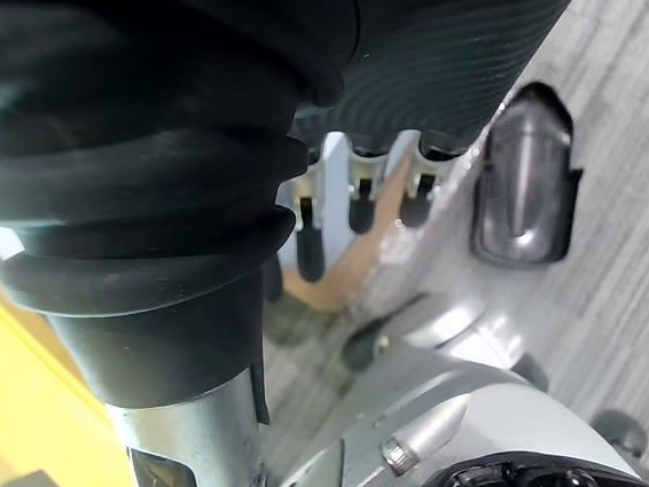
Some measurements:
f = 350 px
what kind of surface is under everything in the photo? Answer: a grey wood-look floor
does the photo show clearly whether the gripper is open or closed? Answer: no, it's hard to tell
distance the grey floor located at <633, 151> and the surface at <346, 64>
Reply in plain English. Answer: The surface at <346, 64> lies at a distance from the grey floor located at <633, 151> of about 677 mm.
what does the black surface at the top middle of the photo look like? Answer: it has fine, wavy curved lines running across it.
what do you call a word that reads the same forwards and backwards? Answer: it's called a palindrome, like 'level'.
